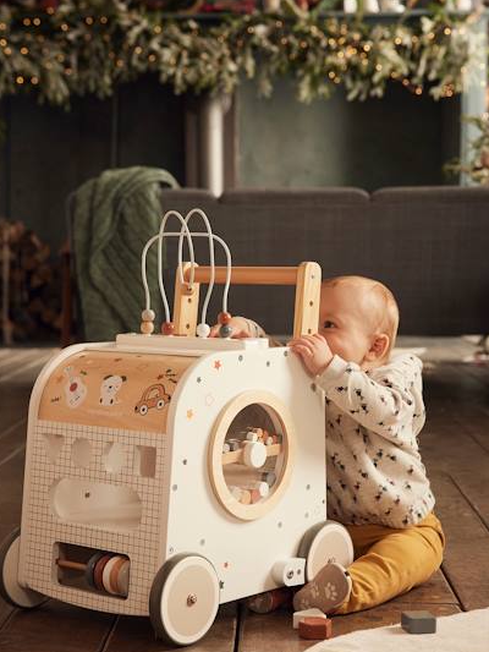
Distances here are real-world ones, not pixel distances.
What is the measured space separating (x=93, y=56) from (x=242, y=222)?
3150 mm

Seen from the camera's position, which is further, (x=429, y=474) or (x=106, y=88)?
(x=106, y=88)

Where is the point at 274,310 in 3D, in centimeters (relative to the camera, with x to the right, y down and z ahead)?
(11, -6, 424)

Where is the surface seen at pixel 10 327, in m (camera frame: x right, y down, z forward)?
(-1.52, 0.01, 7.22)

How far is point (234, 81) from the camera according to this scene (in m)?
7.11

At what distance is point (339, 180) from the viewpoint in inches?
318

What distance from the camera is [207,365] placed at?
1.58 meters

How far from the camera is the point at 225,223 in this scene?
4240 mm

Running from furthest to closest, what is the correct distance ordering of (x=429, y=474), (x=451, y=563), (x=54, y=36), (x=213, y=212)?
(x=54, y=36), (x=213, y=212), (x=429, y=474), (x=451, y=563)

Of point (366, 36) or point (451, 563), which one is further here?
point (366, 36)

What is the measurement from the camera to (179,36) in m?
6.89

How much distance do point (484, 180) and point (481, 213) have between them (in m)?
1.56

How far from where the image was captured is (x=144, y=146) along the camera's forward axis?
797 cm

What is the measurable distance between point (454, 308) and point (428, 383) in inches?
29.8

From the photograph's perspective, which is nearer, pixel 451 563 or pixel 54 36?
pixel 451 563

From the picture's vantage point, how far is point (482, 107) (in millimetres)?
7330

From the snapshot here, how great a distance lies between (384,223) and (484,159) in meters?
1.77

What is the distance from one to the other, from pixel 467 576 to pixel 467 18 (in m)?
5.77

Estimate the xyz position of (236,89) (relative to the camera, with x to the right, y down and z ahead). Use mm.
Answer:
(-55, -1645, 7762)

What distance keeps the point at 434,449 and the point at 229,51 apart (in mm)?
4399

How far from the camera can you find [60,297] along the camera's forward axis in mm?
7520

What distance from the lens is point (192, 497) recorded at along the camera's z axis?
5.14 feet

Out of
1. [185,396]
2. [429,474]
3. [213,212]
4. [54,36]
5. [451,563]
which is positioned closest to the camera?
[185,396]
